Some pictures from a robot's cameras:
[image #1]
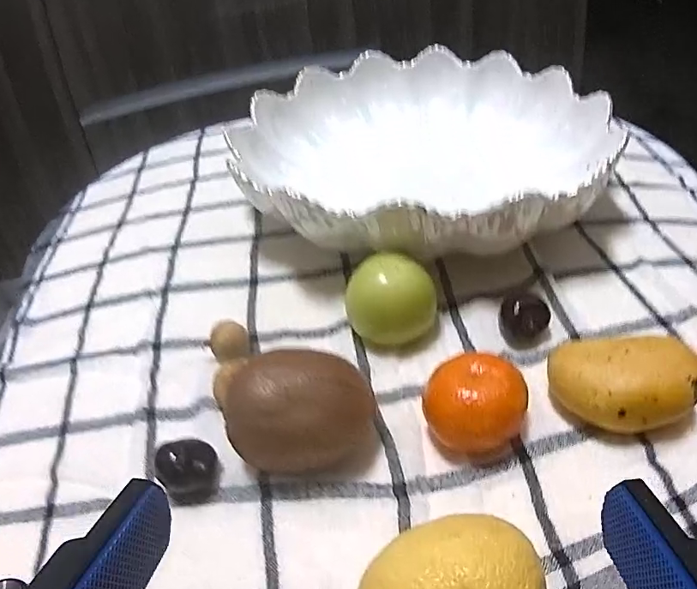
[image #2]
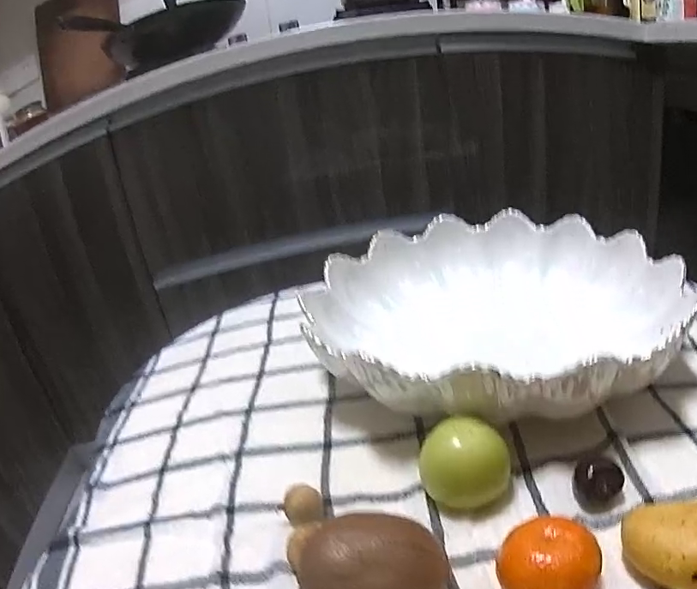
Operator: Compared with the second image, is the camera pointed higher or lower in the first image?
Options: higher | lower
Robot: lower
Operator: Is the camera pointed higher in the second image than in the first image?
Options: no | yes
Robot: yes
